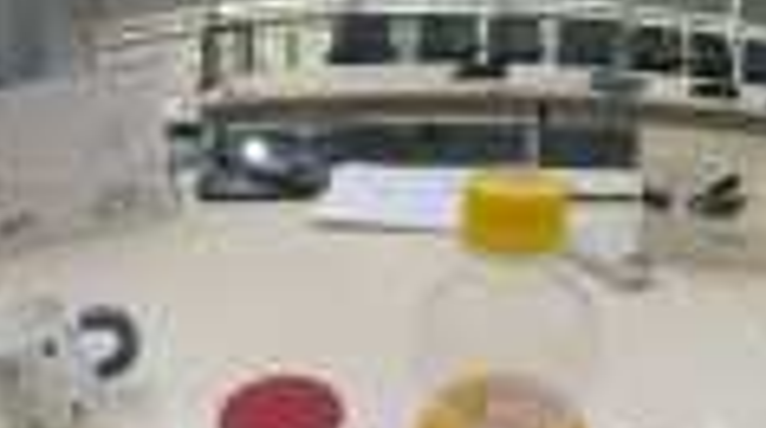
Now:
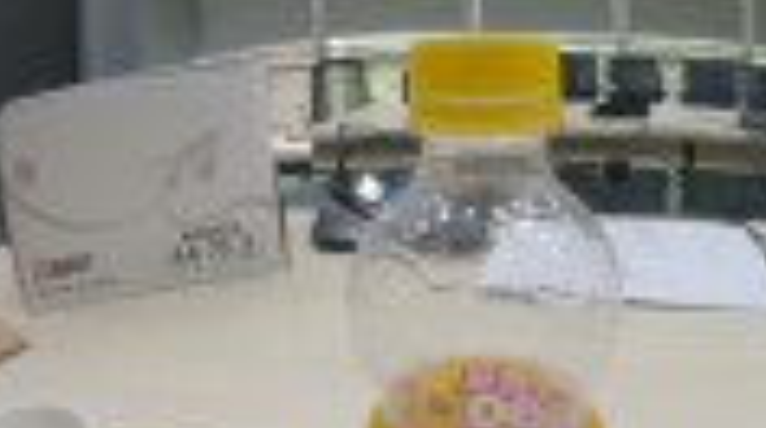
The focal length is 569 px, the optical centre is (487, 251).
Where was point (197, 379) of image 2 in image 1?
[119, 291]
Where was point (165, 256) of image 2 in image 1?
[89, 211]
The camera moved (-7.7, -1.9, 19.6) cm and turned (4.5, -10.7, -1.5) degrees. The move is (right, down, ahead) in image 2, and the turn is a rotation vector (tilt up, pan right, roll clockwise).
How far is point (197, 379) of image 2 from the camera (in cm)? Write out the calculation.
In image 1: (119, 291)
Lens distortion: too large to triangulate
Estimated depth ≈ 37.7 cm
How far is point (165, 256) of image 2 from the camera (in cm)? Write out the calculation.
In image 1: (89, 211)
Lens distortion: too large to triangulate
Estimated depth ≈ 51.7 cm
